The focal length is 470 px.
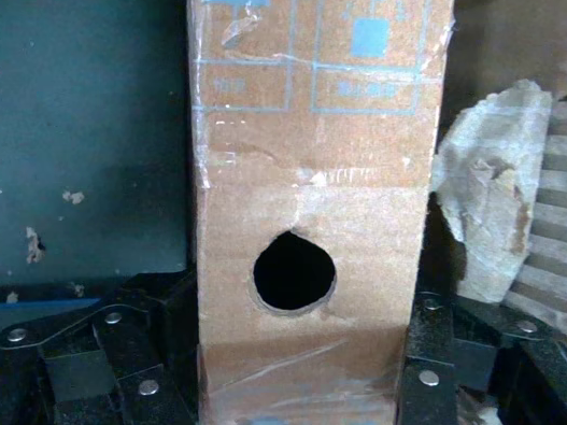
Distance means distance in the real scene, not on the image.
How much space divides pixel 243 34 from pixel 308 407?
8.6 centimetres

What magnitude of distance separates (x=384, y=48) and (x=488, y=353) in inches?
2.87

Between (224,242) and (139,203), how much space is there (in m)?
0.179

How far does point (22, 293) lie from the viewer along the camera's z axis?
253 mm

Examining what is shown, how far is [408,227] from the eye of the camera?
0.105m

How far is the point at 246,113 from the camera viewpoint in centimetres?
9.2

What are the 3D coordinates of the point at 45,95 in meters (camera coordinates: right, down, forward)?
(-0.124, -0.061, 0.239)

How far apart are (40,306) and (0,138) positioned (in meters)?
0.092

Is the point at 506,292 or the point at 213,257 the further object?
the point at 506,292

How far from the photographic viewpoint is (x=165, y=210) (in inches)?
10.56

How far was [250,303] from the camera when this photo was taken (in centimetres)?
10.4

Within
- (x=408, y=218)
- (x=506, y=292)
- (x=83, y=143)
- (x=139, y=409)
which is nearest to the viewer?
(x=139, y=409)

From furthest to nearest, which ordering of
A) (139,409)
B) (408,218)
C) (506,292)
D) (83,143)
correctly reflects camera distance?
(83,143)
(506,292)
(408,218)
(139,409)

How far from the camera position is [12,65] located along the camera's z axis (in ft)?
0.764

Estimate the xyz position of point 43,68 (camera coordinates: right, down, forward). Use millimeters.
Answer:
(-124, -74, 237)

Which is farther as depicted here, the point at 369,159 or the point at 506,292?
the point at 506,292

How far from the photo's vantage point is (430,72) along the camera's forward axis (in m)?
0.096

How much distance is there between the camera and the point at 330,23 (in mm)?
90

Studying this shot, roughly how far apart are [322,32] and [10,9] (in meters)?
0.210

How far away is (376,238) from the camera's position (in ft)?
0.342

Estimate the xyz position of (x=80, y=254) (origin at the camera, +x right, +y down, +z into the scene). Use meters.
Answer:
(-0.116, 0.024, 0.259)

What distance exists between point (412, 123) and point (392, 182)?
0.042ft

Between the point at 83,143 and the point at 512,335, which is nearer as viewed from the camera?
the point at 512,335
